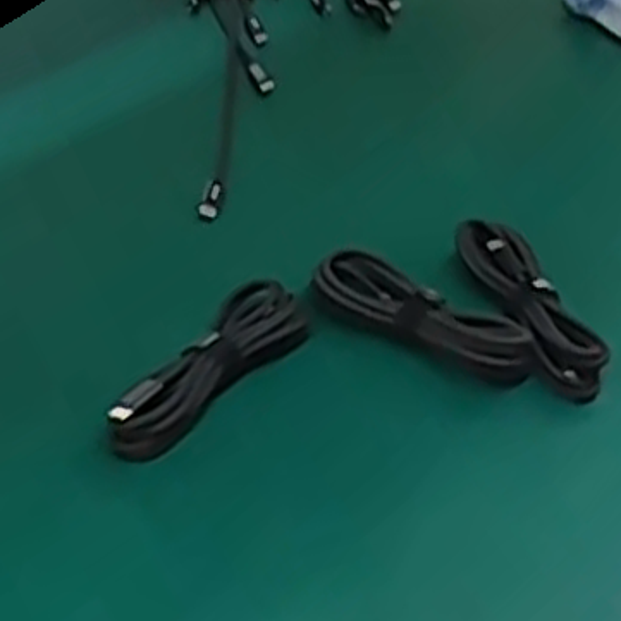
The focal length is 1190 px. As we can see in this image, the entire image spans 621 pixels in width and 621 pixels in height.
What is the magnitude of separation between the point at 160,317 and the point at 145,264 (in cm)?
3.4

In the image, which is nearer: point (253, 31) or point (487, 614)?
point (487, 614)

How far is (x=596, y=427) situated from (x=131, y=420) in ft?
0.656

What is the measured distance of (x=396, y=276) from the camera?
0.555 meters

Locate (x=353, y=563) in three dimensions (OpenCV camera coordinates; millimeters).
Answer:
(17, 100, 472)

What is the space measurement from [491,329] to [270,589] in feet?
0.495

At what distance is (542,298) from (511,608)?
155mm

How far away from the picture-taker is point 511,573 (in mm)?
463

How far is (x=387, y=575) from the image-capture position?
0.468 metres

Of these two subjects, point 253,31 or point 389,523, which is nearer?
point 389,523

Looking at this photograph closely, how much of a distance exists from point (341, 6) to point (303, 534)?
410 millimetres

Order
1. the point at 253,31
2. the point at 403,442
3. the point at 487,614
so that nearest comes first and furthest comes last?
the point at 487,614 → the point at 403,442 → the point at 253,31

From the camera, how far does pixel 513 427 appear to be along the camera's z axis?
20.42 inches

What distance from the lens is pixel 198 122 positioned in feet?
2.156

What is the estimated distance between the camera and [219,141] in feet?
2.131

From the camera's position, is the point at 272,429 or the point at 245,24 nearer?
the point at 272,429

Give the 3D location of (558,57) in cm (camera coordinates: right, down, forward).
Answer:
(16.6, -16.9, 78.2)

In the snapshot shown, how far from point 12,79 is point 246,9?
0.156 metres

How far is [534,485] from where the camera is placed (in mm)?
493

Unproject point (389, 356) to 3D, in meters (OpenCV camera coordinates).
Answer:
(0.036, 0.021, 0.541)

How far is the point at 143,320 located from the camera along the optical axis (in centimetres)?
54.6

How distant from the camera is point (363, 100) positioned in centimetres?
70.9

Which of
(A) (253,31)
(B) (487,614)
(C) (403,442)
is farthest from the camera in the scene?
(A) (253,31)
